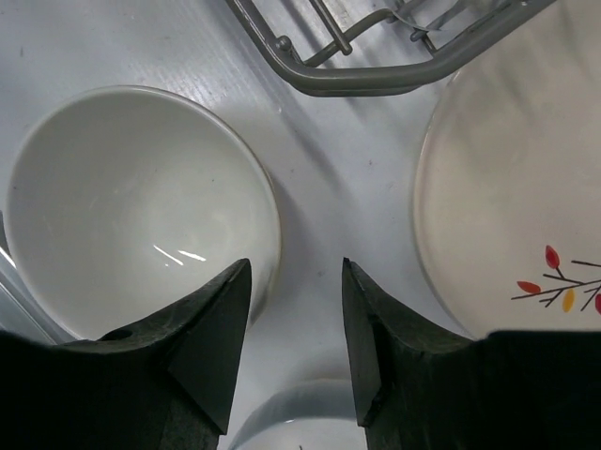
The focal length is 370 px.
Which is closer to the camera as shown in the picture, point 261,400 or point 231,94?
point 231,94

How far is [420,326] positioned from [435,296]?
5.39 inches

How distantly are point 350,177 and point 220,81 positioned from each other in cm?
8.5

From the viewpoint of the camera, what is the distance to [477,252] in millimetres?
195

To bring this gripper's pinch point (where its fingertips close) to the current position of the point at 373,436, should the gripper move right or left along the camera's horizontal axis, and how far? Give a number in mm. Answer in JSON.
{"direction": "right", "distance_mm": 19}

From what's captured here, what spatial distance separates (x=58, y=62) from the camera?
0.197 m

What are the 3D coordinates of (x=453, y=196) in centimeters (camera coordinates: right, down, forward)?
(7.4, -1.4, 18.9)

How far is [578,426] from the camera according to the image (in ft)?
0.094

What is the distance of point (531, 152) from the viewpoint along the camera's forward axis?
0.594 ft

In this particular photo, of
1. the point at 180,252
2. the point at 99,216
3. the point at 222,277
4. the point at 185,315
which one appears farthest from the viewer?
the point at 180,252

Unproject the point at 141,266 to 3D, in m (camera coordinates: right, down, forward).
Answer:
(-0.096, 0.025, 0.213)

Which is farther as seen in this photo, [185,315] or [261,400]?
[261,400]

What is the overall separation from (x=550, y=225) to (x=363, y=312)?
148mm

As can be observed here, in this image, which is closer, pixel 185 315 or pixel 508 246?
pixel 185 315

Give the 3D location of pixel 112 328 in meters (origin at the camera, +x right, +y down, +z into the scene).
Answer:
(-0.093, 0.050, 0.173)

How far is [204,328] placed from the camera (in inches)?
3.43

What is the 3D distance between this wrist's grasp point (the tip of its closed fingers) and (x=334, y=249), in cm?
6.2

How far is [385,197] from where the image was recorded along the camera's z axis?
0.198 m

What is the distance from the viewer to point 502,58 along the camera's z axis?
17.2cm

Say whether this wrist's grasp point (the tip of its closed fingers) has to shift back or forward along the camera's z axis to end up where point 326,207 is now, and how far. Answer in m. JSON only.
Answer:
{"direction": "forward", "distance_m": 0.053}

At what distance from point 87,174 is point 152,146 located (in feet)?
0.106

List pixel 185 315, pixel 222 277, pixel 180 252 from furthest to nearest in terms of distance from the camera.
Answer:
1. pixel 180 252
2. pixel 222 277
3. pixel 185 315

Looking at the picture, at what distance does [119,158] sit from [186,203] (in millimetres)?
43

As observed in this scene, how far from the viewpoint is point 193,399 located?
80 mm

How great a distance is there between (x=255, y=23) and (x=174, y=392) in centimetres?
9.1

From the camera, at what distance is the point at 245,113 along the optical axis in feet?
0.638

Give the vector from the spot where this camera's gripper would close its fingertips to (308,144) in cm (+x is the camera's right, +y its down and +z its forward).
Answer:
(0.6, -6.0, 4.6)
